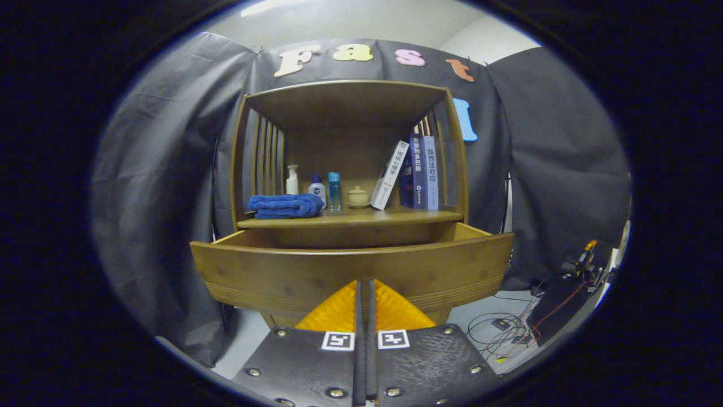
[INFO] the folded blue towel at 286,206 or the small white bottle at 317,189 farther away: The small white bottle
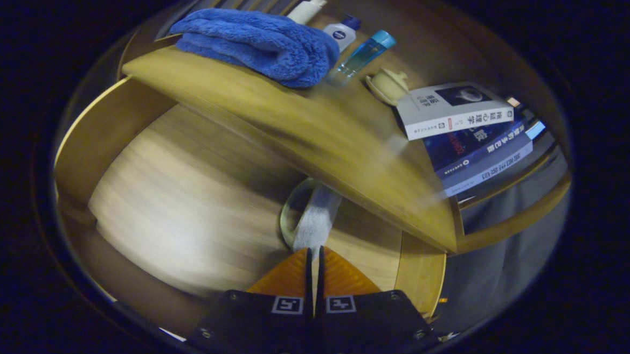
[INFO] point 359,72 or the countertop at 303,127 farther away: Point 359,72
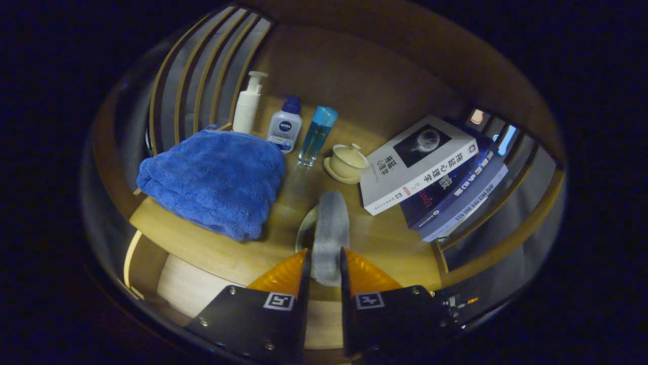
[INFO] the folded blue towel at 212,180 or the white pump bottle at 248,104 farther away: The white pump bottle
